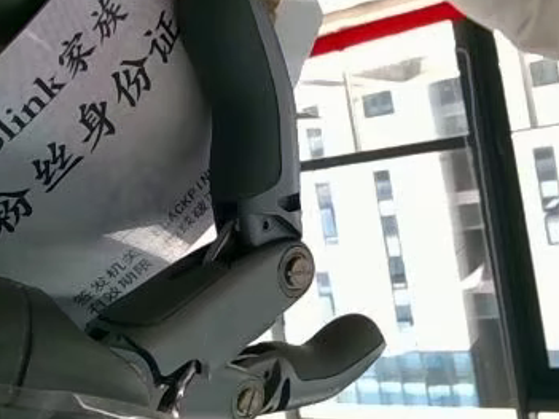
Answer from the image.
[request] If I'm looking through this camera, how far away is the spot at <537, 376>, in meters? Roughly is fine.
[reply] The distance between the lens and the spot at <537, 376> is 3.28m.
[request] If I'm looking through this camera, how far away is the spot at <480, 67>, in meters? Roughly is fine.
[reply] The distance between the lens and the spot at <480, 67> is 3.23m.
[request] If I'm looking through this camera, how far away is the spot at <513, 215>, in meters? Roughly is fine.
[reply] The distance between the lens and the spot at <513, 215> is 3.24m.
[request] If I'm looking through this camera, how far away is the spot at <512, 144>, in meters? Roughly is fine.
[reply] The distance between the lens and the spot at <512, 144> is 3.22m.
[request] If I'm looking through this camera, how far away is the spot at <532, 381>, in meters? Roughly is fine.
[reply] The distance between the lens and the spot at <532, 381> is 3.28m.
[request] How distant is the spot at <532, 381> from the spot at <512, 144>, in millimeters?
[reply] The distance of the spot at <512, 144> from the spot at <532, 381> is about 1099mm.
